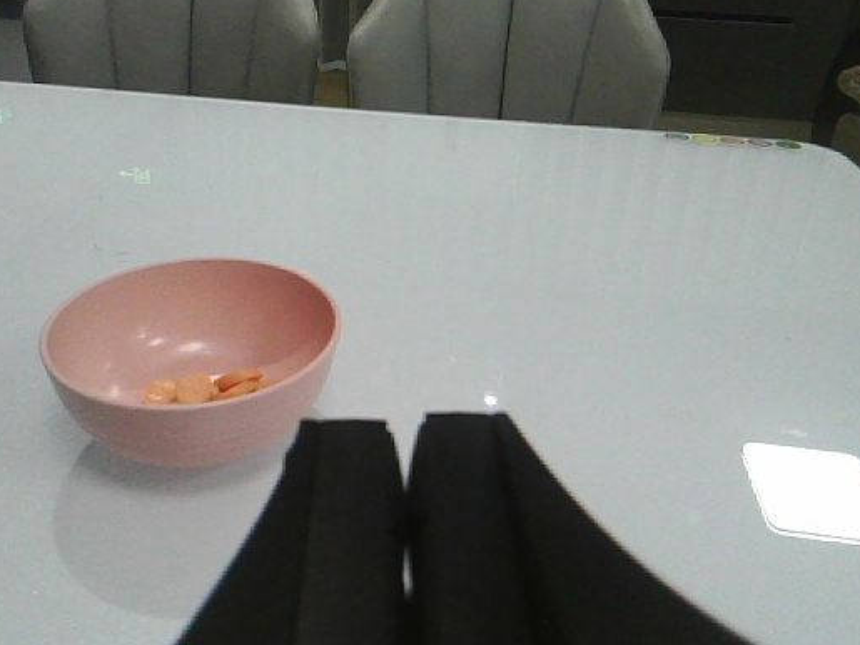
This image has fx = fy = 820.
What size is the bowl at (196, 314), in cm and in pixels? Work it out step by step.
Actual size ≈ 12.0 cm
Opposite edges: (44, 362), (329, 362)
Apparent size = 329 − 44 = 285 px
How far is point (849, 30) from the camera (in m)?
2.01
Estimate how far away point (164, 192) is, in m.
0.68
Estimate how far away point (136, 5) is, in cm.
138.9
